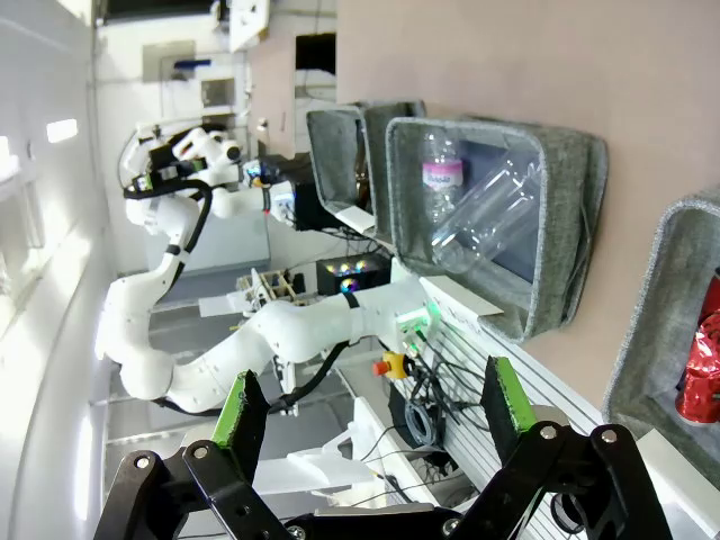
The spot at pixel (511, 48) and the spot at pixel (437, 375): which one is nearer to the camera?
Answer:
spot at pixel (511, 48)
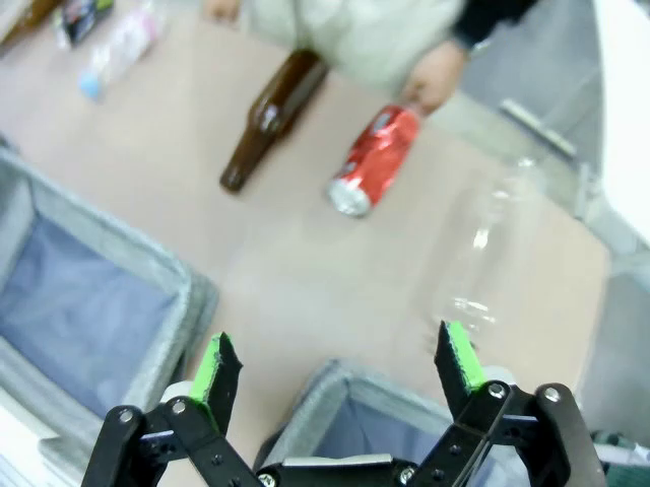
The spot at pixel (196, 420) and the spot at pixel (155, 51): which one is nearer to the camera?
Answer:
spot at pixel (196, 420)
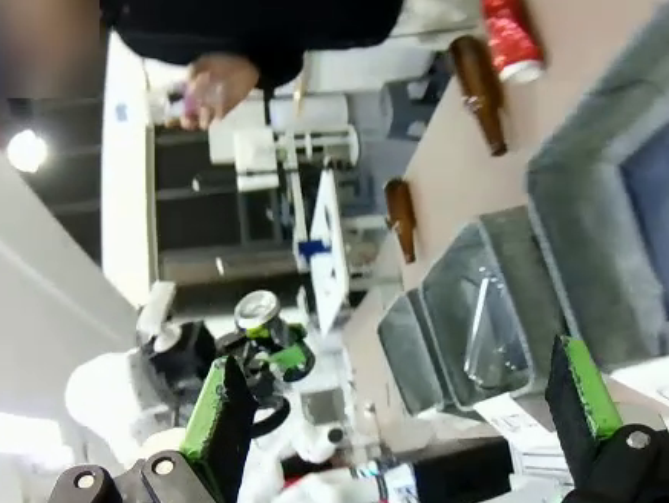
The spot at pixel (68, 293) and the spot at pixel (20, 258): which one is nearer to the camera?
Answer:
spot at pixel (20, 258)
